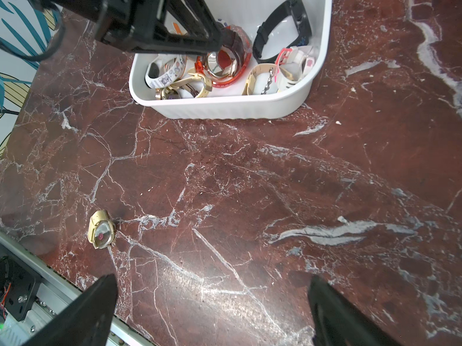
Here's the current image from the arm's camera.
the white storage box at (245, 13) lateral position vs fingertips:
Right by 5.1 centimetres.
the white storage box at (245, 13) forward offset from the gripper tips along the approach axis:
28.6 centimetres.
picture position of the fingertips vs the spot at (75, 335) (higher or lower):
Higher.
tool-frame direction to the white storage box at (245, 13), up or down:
Up.
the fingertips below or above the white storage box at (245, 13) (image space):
Below.
